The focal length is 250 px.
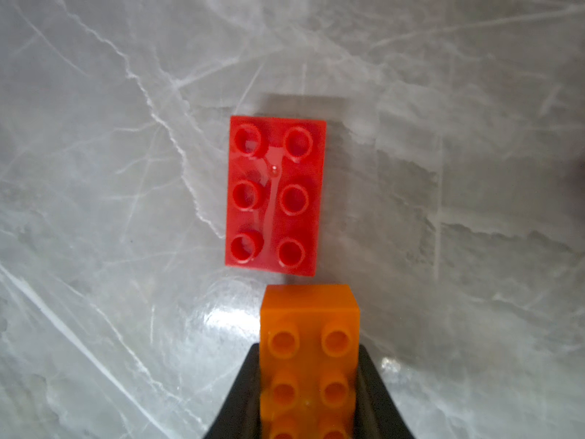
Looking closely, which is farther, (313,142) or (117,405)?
(117,405)

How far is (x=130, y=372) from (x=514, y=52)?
0.668 ft

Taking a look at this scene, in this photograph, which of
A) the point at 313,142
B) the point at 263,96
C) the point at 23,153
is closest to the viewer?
the point at 313,142

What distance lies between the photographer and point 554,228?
0.084 m

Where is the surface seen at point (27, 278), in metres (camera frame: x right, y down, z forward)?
(-0.128, 0.027, 0.129)

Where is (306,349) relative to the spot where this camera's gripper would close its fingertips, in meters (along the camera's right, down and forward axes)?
(-0.003, -0.011, -0.016)

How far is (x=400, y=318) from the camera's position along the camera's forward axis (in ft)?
0.322

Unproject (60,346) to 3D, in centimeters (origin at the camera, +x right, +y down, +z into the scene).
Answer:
(-11.3, 5.8, 13.0)

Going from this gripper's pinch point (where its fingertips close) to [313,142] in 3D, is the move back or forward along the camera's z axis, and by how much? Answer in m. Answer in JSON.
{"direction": "back", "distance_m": 0.019}

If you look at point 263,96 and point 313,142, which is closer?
point 313,142

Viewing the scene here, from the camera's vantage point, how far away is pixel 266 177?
81 millimetres

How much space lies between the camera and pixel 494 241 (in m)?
0.089

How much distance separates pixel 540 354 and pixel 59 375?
0.219 meters

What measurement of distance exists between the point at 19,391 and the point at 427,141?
0.741 ft

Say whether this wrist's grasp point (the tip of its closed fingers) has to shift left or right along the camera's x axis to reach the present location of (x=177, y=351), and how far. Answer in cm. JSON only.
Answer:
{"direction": "left", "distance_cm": 6.0}

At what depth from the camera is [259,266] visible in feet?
0.278

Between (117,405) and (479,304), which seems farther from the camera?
(117,405)

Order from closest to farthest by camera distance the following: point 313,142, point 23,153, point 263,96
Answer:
1. point 313,142
2. point 263,96
3. point 23,153

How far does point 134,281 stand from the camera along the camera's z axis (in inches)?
4.67

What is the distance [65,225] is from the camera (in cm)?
12.2

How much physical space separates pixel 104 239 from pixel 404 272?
5.24 inches

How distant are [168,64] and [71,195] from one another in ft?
0.234

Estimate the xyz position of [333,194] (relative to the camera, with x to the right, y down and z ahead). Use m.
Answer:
(0.017, -0.009, 0.097)

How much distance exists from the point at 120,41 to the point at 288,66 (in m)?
0.072

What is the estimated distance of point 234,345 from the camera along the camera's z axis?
0.370 feet

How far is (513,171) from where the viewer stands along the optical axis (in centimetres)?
8.5

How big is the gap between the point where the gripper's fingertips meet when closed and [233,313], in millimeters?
39
